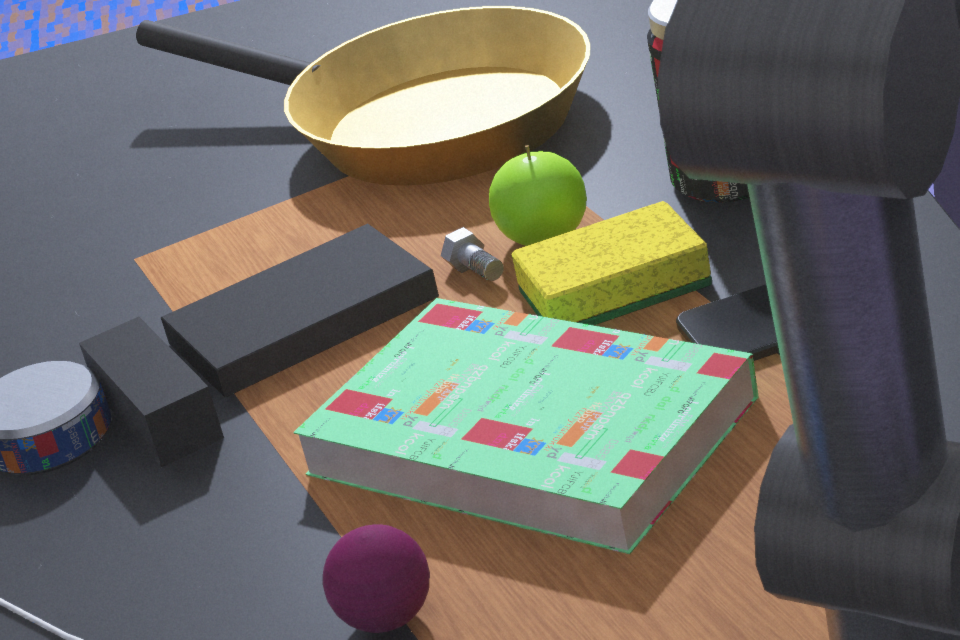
lens-to-point at (146,363) distance:
1.31 m.
depth of the pan seen at (418,89):
1.67 m.
the bolt seen at (470,255) z distance from camera:
1.39 m.
the point at (199,209) camera distance:
1.57 m.
the book seen at (532,421) z distance from camera:
1.18 m.
the book seen at (532,421) ↔ the pan seen at (418,89) distance:
0.55 m.
point-to-point distance the can seen at (50,416)–the point at (199,209):
0.32 m.
